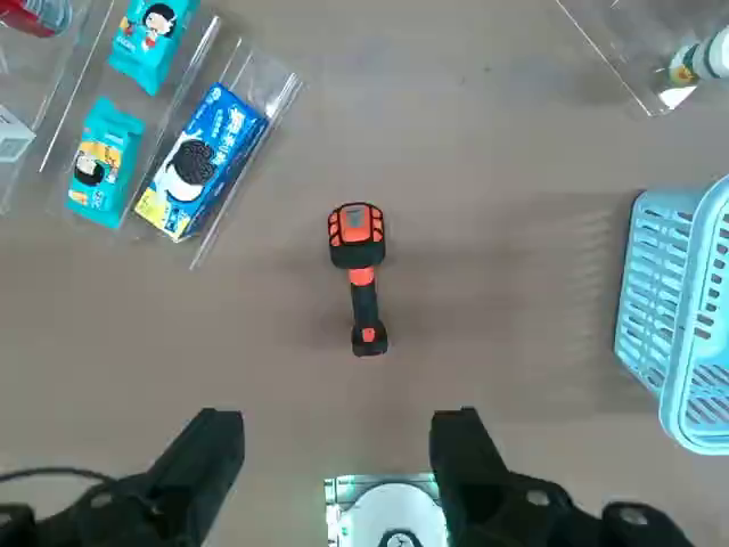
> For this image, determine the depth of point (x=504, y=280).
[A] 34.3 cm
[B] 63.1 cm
[B] 63.1 cm
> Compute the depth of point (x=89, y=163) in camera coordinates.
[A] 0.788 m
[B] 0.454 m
[B] 0.454 m
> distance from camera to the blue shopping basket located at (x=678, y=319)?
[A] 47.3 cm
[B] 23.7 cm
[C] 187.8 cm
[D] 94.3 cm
[A] 47.3 cm
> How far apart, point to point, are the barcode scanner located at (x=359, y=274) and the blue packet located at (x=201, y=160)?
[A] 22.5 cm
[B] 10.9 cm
[A] 22.5 cm
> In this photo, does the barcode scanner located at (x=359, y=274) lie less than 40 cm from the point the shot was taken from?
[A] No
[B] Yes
[A] No
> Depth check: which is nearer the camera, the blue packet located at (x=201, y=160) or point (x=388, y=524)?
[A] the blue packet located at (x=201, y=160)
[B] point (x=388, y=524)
[A] the blue packet located at (x=201, y=160)
